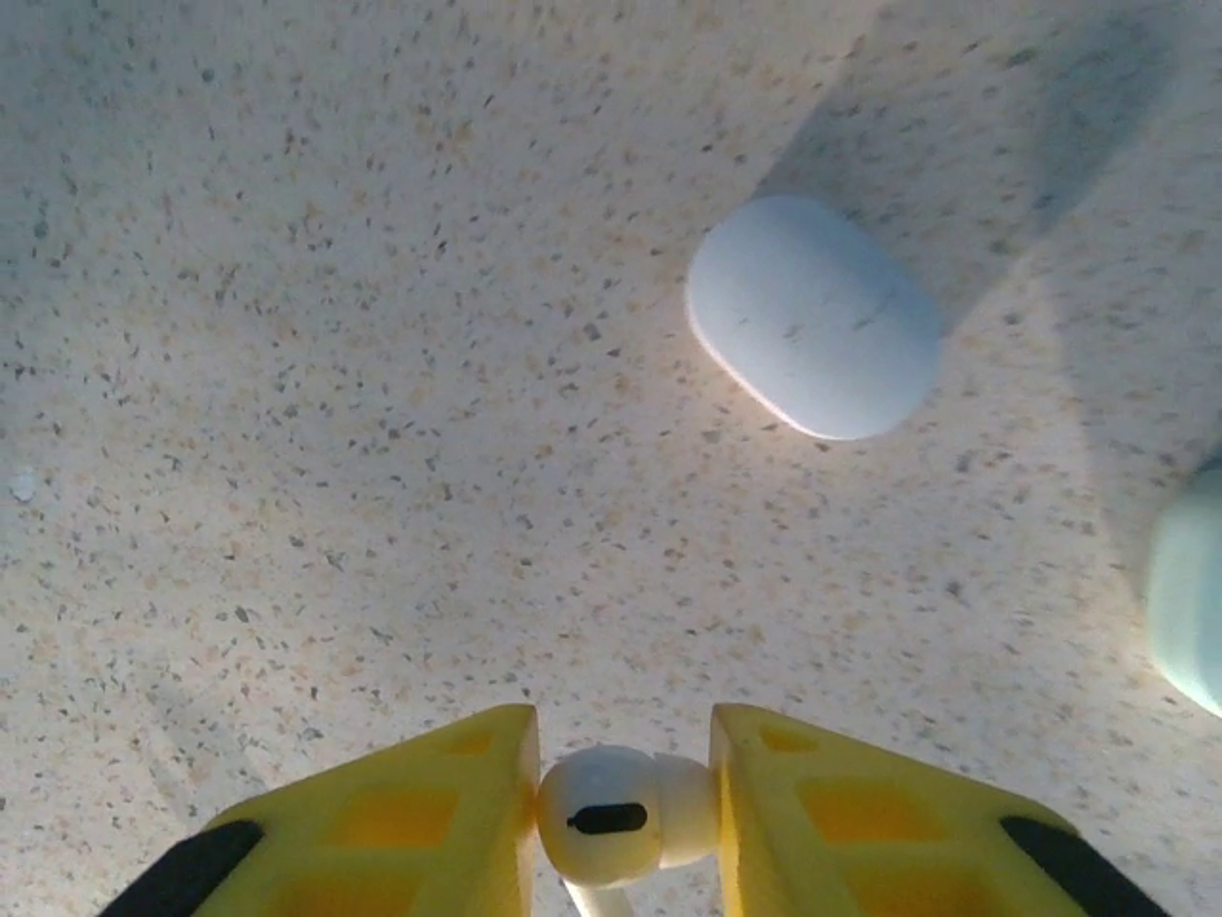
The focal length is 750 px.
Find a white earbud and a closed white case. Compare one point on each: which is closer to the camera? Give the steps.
White earbud: at (615, 818), depth ~ 8.4 cm
Closed white case: at (812, 316), depth ~ 15.9 cm
Comparison: 8.4 < 15.9
Answer: white earbud
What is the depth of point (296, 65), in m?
0.192
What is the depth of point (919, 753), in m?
0.191
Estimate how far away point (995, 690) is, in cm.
18.8
